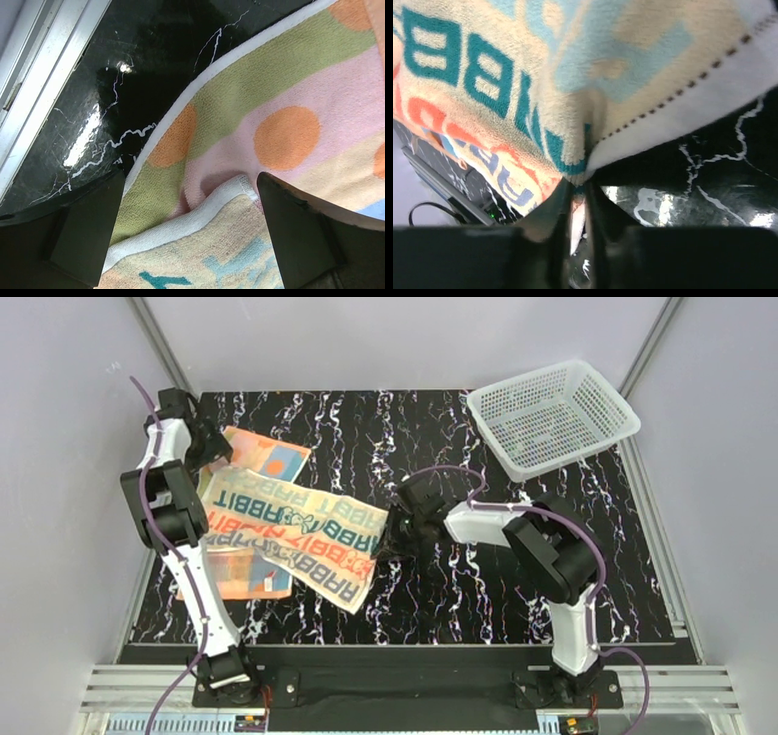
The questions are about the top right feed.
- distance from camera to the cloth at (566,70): 3.9 in
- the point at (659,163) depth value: 4.4 in
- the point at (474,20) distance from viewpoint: 4.9 in
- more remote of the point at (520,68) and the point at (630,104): The point at (520,68)
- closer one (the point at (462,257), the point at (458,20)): The point at (462,257)
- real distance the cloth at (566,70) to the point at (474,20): 2.4 in
